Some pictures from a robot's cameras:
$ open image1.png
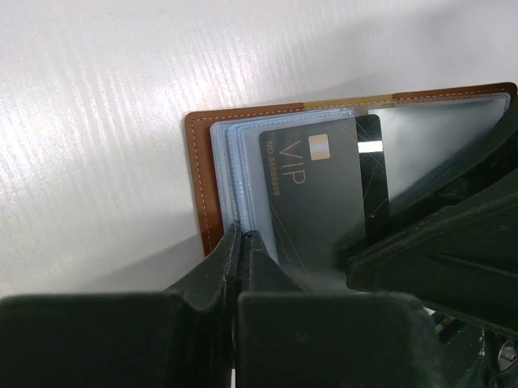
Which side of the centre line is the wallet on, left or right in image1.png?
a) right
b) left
a
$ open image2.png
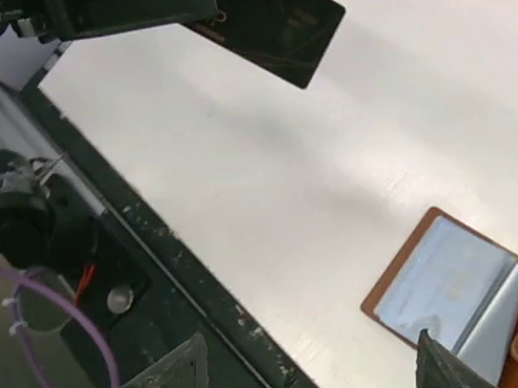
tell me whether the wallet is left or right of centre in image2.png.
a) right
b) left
a
